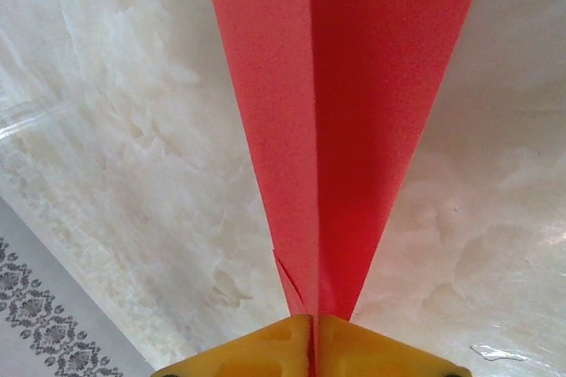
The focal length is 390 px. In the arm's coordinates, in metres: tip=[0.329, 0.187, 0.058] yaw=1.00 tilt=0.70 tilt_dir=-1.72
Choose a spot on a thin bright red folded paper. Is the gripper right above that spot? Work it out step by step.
Thin bright red folded paper: at (360, 92)
Where the gripper would land: (405, 219)
Error right in the image ≈ -0.018 m
Error up in the image ≈ 0.038 m
Image right, in the arm's axes = (cos(yaw), sin(yaw)) = (cos(1.00), sin(1.00)) = (0.540, 0.841)
Image up, in the arm's axes = (-sin(yaw), cos(yaw)) = (-0.841, 0.540)
Move = error right × image right + error up × image up = -0.018 × (0.540, 0.841) + 0.038 × (-0.841, 0.540) = (-0.042, 0.005) m
New position = tip + move = (0.329, 0.187) + (-0.042, 0.005) = (0.287, 0.192) m
Length of the move = √((-0.042)² + 0.005²) = 0.042 m
Lined up (within 0.02 m)? 0.042 ≥ 0.02, so no
